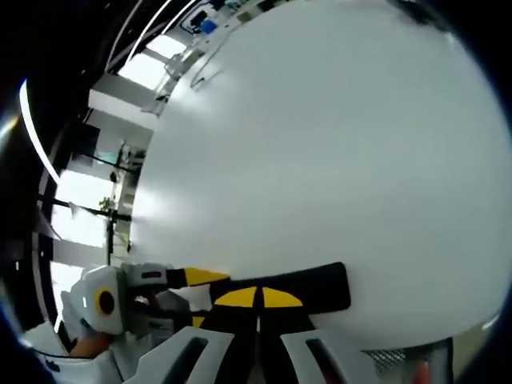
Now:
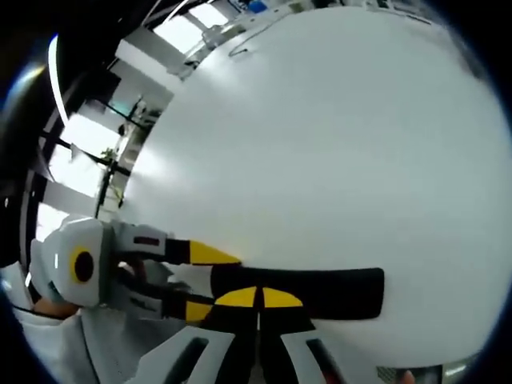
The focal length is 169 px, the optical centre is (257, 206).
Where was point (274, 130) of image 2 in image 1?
[237, 153]
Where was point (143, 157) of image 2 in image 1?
[139, 198]
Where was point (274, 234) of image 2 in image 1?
[254, 246]
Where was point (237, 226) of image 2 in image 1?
[224, 245]
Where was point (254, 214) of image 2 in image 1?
[235, 232]
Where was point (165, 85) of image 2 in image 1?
[143, 124]
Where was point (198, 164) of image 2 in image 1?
[184, 198]
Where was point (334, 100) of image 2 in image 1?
[283, 107]
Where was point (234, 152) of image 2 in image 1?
[210, 181]
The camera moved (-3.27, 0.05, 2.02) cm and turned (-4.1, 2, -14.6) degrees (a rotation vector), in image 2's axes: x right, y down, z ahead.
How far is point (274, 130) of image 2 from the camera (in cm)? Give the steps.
Same point in image 1: (237, 153)
Lens distortion: too large to triangulate
Estimated depth ~ 18.6 cm
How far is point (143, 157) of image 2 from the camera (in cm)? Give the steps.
Same point in image 1: (139, 198)
Lens distortion: too large to triangulate
Estimated depth ~ 50.8 cm
